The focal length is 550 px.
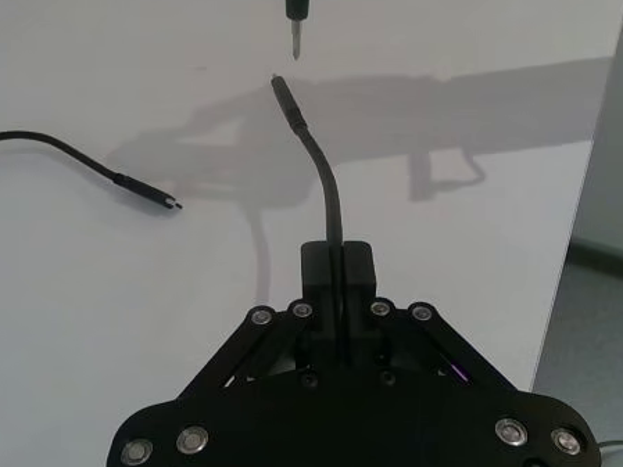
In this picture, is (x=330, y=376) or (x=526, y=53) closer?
(x=330, y=376)

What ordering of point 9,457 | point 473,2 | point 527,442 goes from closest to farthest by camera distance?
point 527,442 < point 9,457 < point 473,2

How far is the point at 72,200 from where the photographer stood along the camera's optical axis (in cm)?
27.8

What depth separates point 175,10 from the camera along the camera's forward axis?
40.2cm

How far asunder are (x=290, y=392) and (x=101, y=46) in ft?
1.10

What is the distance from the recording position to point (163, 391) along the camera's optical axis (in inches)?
8.42

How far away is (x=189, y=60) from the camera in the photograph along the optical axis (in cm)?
35.8

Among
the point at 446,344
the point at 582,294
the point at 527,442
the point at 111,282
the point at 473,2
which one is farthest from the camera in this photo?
the point at 582,294

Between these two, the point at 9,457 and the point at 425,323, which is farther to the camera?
the point at 9,457

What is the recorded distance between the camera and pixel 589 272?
109.4cm

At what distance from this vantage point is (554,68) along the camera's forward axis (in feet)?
1.05

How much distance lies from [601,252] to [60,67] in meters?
1.10

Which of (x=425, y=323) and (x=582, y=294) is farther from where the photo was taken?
(x=582, y=294)

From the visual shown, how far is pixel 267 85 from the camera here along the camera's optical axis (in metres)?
0.34

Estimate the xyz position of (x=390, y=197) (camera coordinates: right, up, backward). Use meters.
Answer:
(0.039, 0.018, -0.268)

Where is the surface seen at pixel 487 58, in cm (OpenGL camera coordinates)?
(10.9, 10.9, -33.1)

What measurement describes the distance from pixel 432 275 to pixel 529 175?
3.13 inches

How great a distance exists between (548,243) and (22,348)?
9.02 inches

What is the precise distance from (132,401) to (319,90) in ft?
0.67

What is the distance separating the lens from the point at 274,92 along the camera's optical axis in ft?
1.09

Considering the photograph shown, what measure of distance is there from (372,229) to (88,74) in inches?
8.71

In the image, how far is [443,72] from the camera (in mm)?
327

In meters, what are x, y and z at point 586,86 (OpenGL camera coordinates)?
(0.158, 0.085, -0.306)
